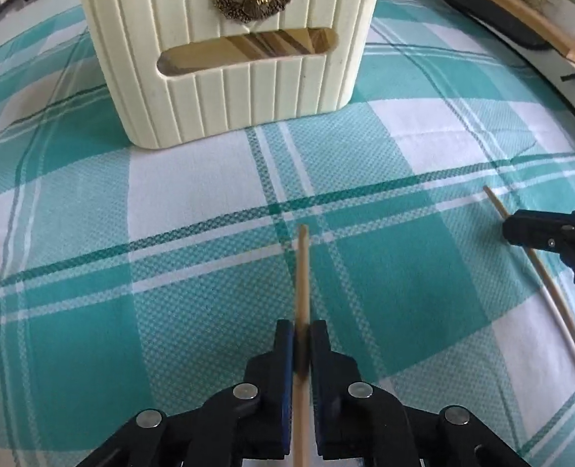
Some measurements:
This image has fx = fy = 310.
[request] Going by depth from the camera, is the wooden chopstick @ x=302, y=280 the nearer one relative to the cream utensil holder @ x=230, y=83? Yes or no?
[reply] Yes
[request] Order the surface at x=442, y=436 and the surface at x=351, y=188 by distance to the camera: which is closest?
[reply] The surface at x=442, y=436
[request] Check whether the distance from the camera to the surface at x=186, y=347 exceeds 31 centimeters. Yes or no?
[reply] No
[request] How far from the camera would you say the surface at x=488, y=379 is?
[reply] 12.3 centimeters
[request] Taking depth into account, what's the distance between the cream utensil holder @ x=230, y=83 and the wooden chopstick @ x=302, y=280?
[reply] 11.3 centimeters
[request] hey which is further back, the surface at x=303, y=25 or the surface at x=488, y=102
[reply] The surface at x=488, y=102
